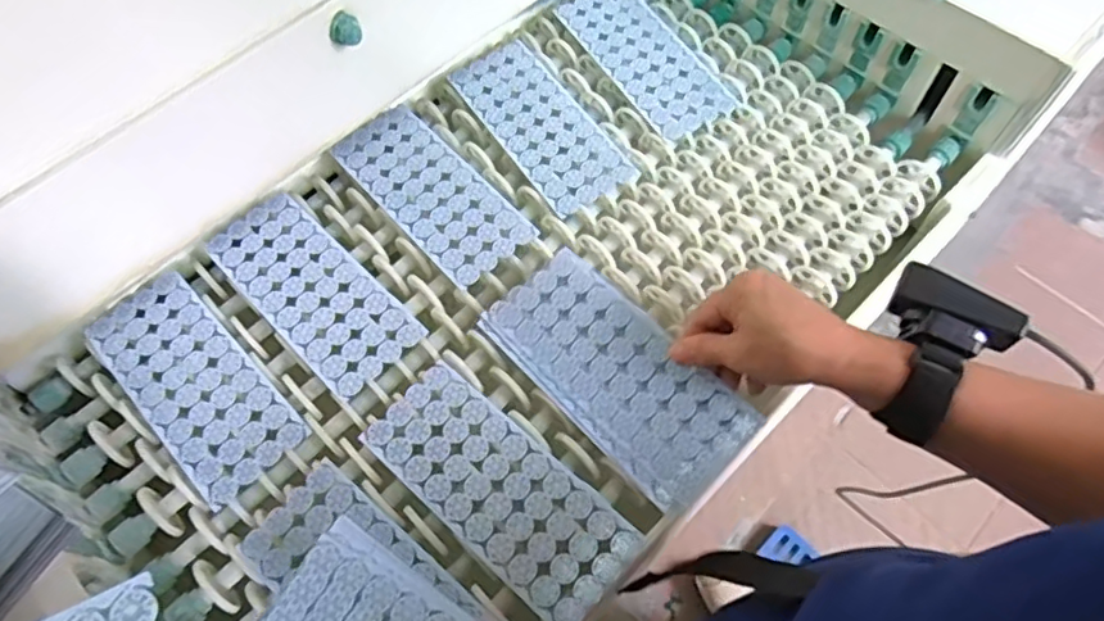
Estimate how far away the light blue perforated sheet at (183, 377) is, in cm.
53.8
